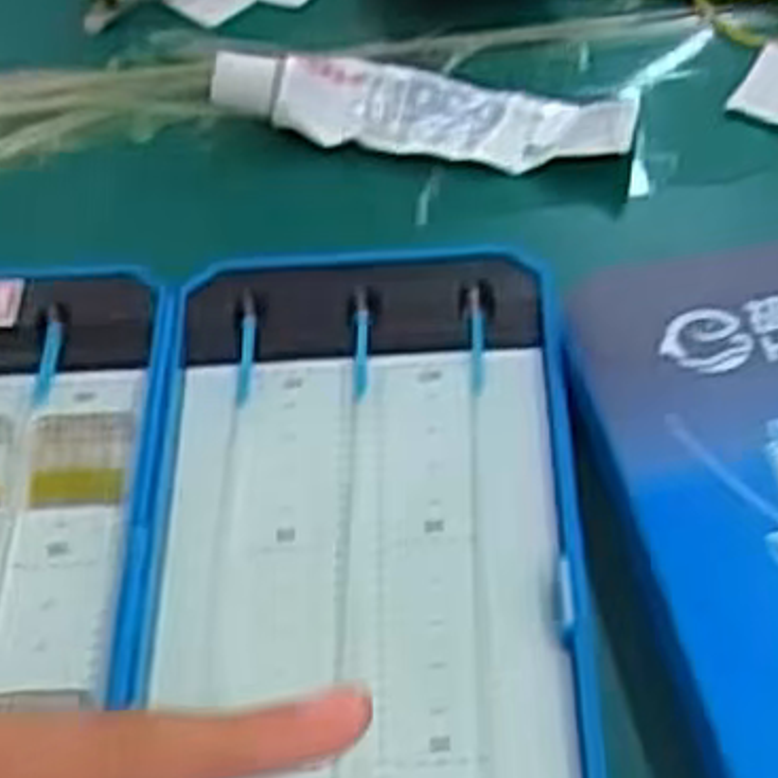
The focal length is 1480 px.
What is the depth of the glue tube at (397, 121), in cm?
39.3
